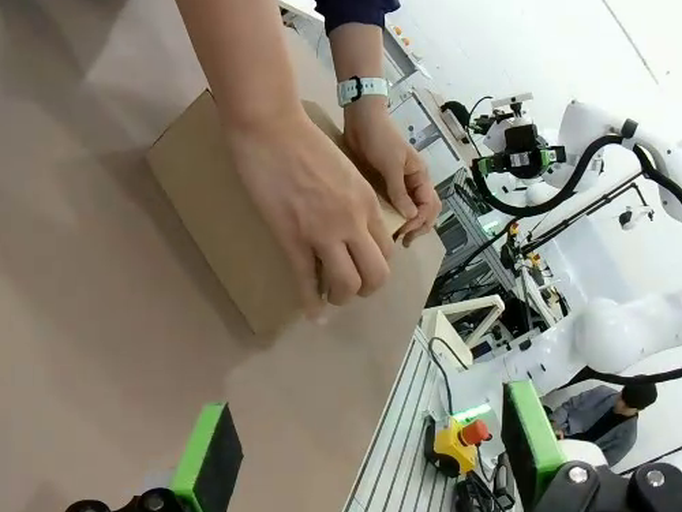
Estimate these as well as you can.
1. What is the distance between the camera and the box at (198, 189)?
38 cm
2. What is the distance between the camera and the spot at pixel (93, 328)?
27 cm
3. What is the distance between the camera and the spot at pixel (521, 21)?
356 cm
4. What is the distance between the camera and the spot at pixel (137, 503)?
10 cm
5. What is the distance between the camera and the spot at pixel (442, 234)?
293 cm
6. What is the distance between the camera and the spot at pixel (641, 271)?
265 cm
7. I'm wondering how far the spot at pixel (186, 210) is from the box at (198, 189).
2 cm
